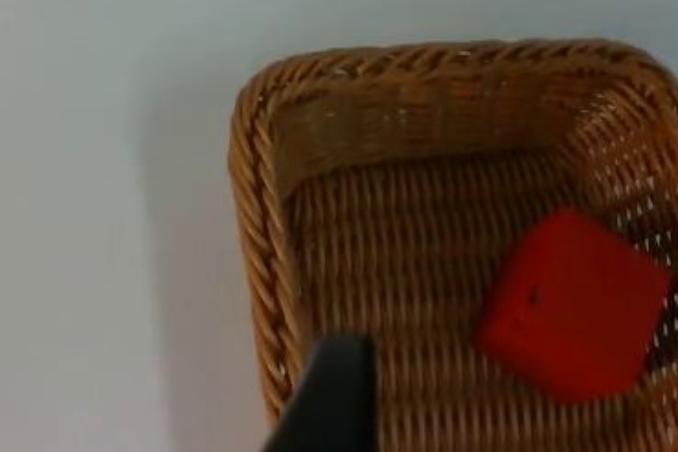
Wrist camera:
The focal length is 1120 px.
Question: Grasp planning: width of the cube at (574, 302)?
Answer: My estimate is 6 centimetres.

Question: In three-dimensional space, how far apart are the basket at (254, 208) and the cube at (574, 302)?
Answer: That's roughly 12 centimetres.

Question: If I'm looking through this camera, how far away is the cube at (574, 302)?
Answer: 40 centimetres.

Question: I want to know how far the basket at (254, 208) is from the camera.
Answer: The camera is 39 centimetres from the basket at (254, 208).

